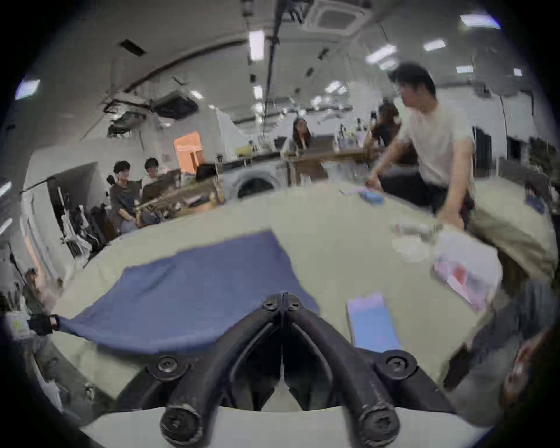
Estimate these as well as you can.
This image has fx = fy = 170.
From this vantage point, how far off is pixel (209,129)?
203.9 inches.
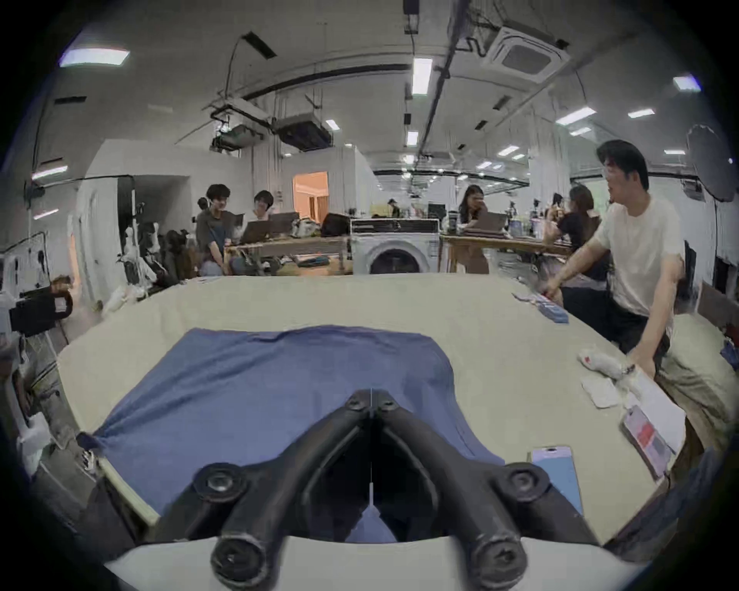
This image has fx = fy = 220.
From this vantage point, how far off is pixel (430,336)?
20.1 inches.
